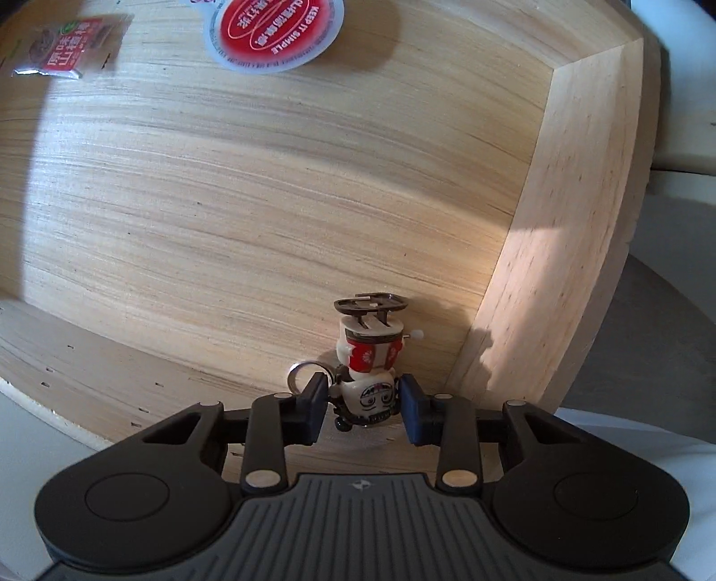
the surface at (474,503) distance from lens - 1.9 inches
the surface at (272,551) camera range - 1.5 inches
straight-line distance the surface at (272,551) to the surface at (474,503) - 1.4 inches
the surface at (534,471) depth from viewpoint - 2.2 inches
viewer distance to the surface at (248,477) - 2.2 inches
